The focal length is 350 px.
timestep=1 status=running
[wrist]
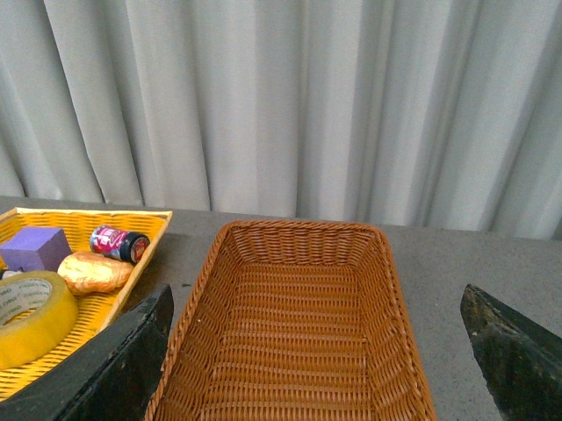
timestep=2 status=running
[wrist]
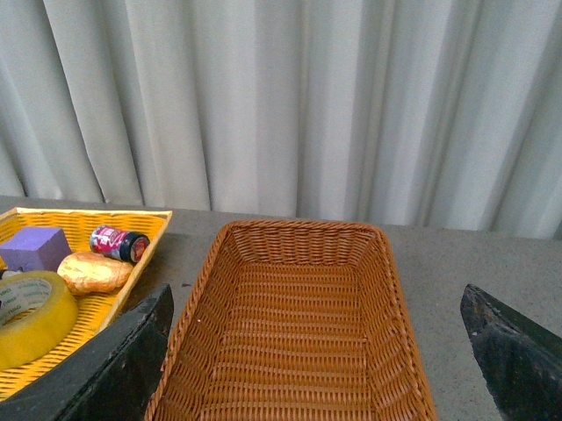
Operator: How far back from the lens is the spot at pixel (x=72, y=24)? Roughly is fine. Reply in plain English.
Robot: Depth: 0.52 metres.
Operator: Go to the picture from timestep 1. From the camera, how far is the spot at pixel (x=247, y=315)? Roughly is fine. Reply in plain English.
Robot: Its depth is about 0.45 metres.
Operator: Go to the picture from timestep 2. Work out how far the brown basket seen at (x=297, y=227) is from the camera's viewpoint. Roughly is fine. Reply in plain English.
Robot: About 0.52 metres from the camera.
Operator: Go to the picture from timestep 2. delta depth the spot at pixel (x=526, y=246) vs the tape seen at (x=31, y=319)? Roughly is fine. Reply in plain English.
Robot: It's 0.21 metres deeper.
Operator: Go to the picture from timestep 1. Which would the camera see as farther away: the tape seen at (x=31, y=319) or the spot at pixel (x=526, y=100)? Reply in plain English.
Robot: The spot at pixel (x=526, y=100), I'd say.
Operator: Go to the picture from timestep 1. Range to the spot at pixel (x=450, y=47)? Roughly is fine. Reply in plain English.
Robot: Roughly 0.52 metres.
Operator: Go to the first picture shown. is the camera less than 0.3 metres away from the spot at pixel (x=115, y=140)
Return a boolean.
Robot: false
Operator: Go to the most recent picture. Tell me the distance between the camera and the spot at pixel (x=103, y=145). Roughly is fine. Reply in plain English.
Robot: 0.63 metres, roughly.
